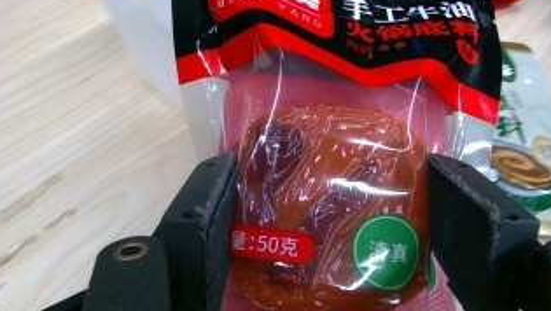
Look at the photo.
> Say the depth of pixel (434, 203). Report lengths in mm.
Approximately 88 millimetres.
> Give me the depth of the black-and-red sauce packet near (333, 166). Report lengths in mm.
Approximately 92 millimetres.
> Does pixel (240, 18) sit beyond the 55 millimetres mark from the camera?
Yes.
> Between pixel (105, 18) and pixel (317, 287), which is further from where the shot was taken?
Pixel (105, 18).
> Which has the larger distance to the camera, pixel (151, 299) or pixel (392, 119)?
Pixel (392, 119).
